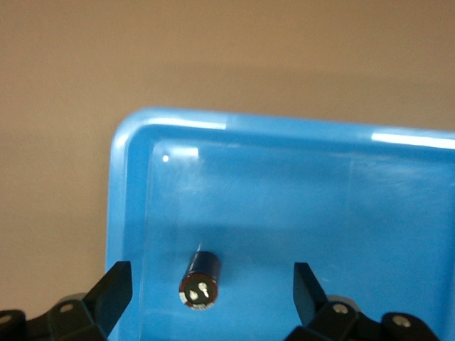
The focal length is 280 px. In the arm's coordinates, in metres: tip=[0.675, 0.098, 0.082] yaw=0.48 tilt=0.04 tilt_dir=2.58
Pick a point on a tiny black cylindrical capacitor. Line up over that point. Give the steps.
Tiny black cylindrical capacitor: pixel (197, 290)
Spot straight below the gripper: (220, 238)
Offset right in the picture ≈ -0.014 m
Offset up in the picture ≈ -0.025 m
Picture right, in the arm's axes = (cos(yaw), sin(yaw)) = (cos(0.48), sin(0.48)) = (0.887, 0.462)
Picture up, in the arm's axes = (-sin(yaw), cos(yaw)) = (-0.462, 0.887)
Move = offset right × picture right + offset up × picture up = -0.014 × (0.887, 0.462) + (-0.025) × (-0.462, 0.887) = (-0.001, -0.029) m
Goal = tip + move = (0.675, 0.098) + (-0.001, -0.029) = (0.674, 0.069) m
Length of the move = √((-0.001)² + (-0.029)²) = 0.029 m
Lined up before moving (within 0.02 m)? 0.029 ≥ 0.02, so no
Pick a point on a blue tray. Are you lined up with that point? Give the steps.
Blue tray: pixel (269, 193)
Spot straight below the gripper: (220, 238)
Offset right in the picture ≈ 0.043 m
Offset up in the picture ≈ 0.040 m
Picture right, in the arm's axes = (cos(yaw), sin(yaw)) = (cos(0.48), sin(0.48)) = (0.887, 0.462)
Picture up, in the arm's axes = (-sin(yaw), cos(yaw)) = (-0.462, 0.887)
Move = offset right × picture right + offset up × picture up = 0.043 × (0.887, 0.462) + 0.040 × (-0.462, 0.887) = (0.020, 0.055) m
Goal = tip + move = (0.675, 0.098) + (0.020, 0.055) = (0.695, 0.153) m
Length of the move = √(0.020² + 0.055²) = 0.059 m
Lined up (within 0.02 m)? 0.059 ≥ 0.02, so no
